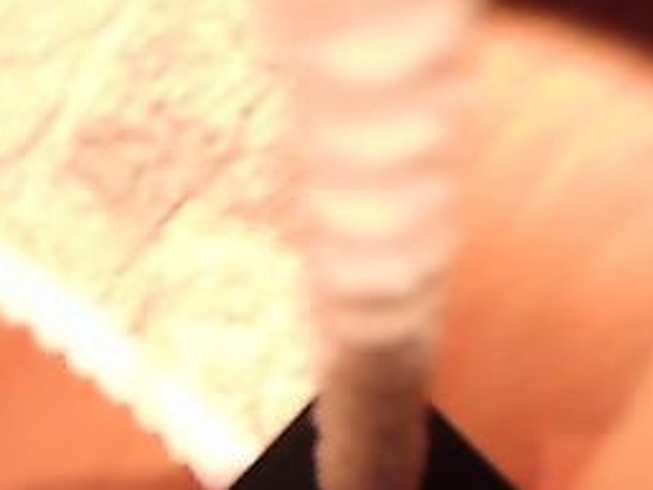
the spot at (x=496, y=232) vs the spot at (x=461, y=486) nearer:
The spot at (x=461, y=486).
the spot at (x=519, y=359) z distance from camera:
16cm.
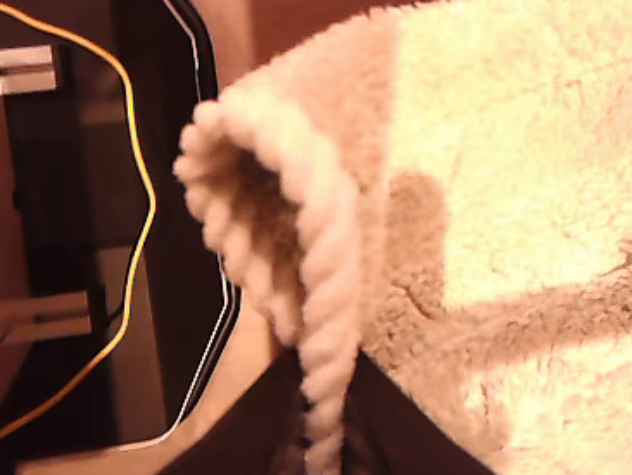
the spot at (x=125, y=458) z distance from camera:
87cm.
